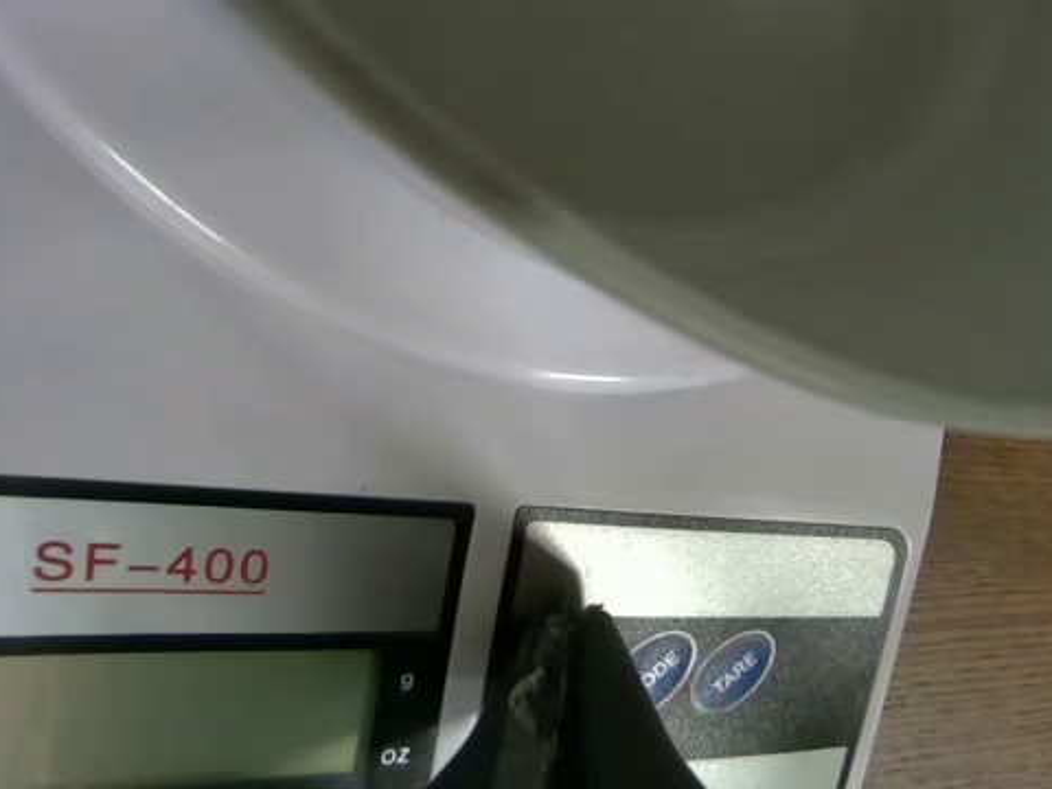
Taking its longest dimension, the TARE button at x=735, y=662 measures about 1.6 centimetres.
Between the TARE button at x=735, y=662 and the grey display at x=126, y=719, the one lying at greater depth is the TARE button.
